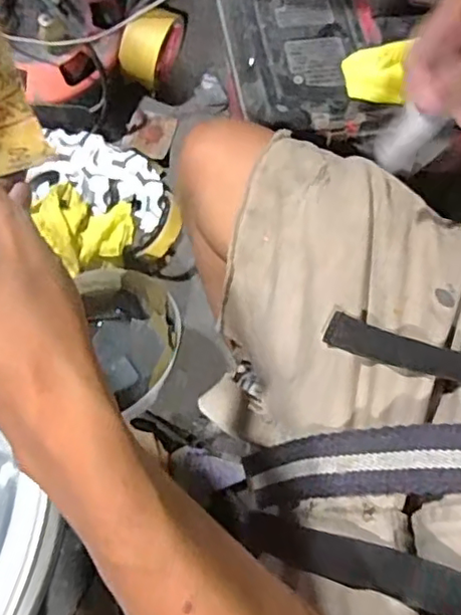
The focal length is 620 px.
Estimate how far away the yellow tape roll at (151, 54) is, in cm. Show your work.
Endpoints: (164, 8), (134, 82)
Actual size: about 10.1 cm
Size in pixels = sqrt((164 - 134)^2 + (82 - 8)^2) = 80 px
Distance = focal length * actual size / size in pixels = 620 * 10.1 / 80 = 78.3 cm
